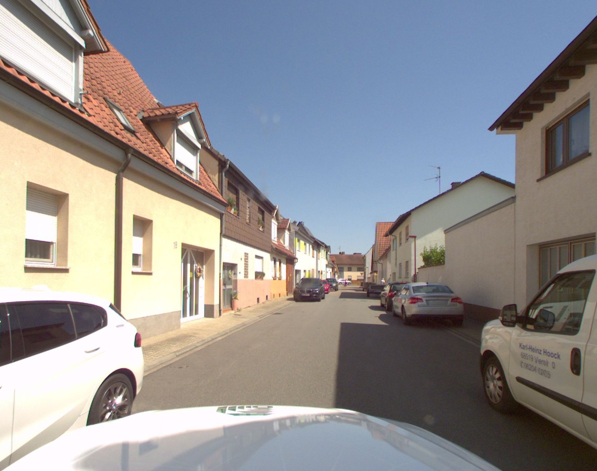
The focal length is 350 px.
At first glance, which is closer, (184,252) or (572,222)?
(572,222)

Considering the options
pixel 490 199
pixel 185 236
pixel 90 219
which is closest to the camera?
pixel 90 219

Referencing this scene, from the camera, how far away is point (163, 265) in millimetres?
8706

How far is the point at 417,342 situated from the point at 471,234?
755 centimetres

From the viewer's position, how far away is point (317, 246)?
48.3 meters

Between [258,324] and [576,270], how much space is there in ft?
30.6

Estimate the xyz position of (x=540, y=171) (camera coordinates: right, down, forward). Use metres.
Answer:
(5.90, -1.51, 10.12)

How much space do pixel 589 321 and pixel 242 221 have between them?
14.0m

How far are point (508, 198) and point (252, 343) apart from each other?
8.80 metres

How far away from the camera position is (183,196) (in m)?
10.0

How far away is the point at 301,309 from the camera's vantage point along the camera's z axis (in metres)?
17.4

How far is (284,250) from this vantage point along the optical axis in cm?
2728

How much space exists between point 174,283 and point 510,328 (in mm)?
7748

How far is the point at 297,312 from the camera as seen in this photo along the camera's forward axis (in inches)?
620

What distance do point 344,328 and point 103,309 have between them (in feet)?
27.8

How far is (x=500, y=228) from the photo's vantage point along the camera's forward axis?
12.2 meters

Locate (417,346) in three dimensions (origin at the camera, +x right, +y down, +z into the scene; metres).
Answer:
(2.61, 2.51, 8.18)

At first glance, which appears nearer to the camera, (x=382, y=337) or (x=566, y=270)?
(x=566, y=270)

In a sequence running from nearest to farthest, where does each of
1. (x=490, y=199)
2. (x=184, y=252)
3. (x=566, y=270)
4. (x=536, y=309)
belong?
(x=566, y=270) < (x=536, y=309) < (x=184, y=252) < (x=490, y=199)

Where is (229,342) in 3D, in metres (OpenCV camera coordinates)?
(-1.72, 2.57, 8.09)

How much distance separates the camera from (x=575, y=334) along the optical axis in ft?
10.0

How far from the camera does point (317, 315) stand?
14.1 m

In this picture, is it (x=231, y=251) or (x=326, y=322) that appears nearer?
(x=326, y=322)
